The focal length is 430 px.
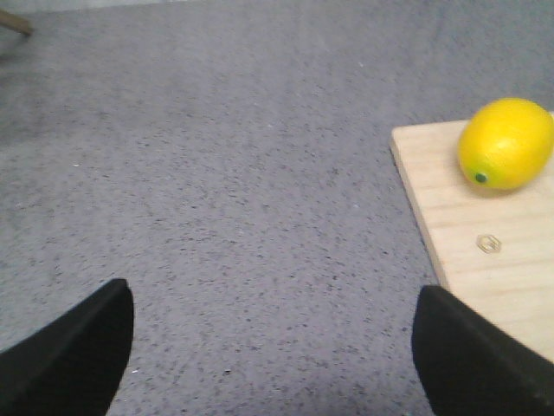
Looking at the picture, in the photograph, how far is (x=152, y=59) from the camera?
517 millimetres

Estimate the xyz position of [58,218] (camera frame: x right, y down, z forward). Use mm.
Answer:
(-190, 25, 374)

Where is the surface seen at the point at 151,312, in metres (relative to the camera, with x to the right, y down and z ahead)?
(-0.092, 0.090, 0.316)

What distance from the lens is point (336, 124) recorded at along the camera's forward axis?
43.0cm

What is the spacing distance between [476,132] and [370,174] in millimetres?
95

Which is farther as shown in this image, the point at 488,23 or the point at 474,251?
the point at 488,23

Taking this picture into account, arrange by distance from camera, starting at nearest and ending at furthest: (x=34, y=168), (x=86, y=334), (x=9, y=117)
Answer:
1. (x=86, y=334)
2. (x=34, y=168)
3. (x=9, y=117)

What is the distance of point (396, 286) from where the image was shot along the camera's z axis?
31.9 cm

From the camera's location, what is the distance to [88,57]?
1.725ft

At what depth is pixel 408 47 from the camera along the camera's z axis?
49.9 centimetres

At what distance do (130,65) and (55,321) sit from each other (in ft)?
1.574

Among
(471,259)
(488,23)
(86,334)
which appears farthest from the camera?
(488,23)

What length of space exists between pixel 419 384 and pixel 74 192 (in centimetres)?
32.3

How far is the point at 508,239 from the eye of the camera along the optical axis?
0.319 metres

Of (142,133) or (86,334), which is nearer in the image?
(86,334)

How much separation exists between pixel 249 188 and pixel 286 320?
0.415 feet

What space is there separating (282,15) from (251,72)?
0.398 feet

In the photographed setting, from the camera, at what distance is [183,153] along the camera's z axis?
0.416m

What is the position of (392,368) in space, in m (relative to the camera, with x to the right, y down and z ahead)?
(0.076, 0.117, 0.283)

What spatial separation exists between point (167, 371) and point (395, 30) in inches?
17.58

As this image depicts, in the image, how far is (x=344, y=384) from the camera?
27.9 cm

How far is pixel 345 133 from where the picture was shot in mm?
421

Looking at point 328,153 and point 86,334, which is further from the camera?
point 328,153
